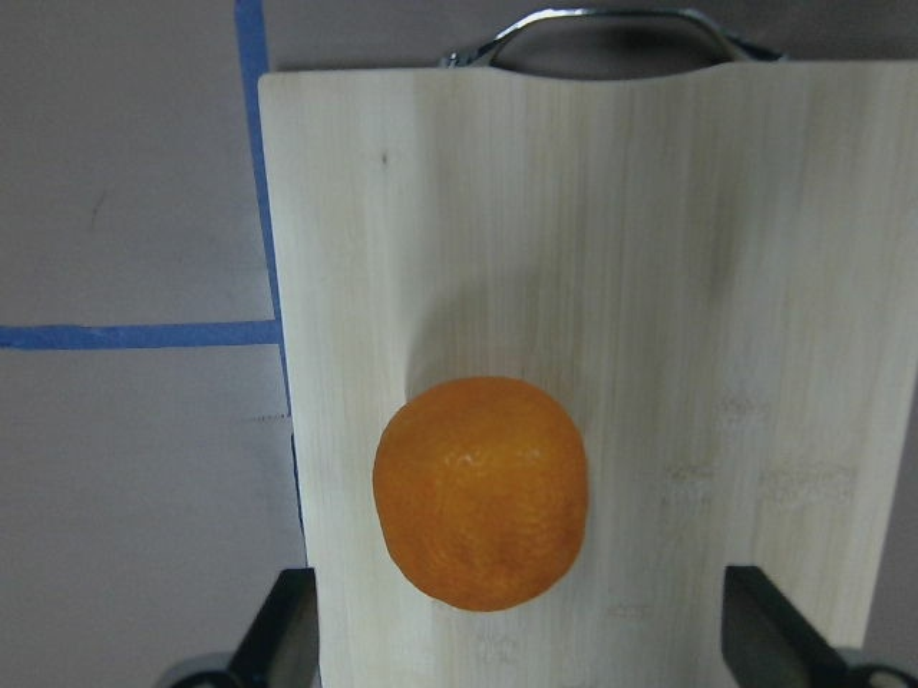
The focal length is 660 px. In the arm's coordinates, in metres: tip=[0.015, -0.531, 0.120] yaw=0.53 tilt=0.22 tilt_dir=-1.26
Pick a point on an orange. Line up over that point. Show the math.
Orange: pixel (479, 469)
Where the gripper would land: (511, 510)
Gap right in the picture ≈ -0.009 m
Gap up in the picture ≈ 0.010 m
Picture right, in the arm's axes = (cos(yaw), sin(yaw)) = (cos(0.53), sin(0.53)) = (0.863, 0.506)
Picture up, in the arm's axes = (-sin(yaw), cos(yaw)) = (-0.506, 0.863)
Move = gap right × picture right + gap up × picture up = -0.009 × (0.863, 0.506) + 0.010 × (-0.506, 0.863) = (-0.013, 0.004) m
Target = tip + move = (0.015, -0.531) + (-0.013, 0.004) = (0.002, -0.527) m
Distance to move = √((-0.013)² + 0.004²) = 0.014 m
Lined up already (within 0.02 m)? 0.014 < 0.02, so yes
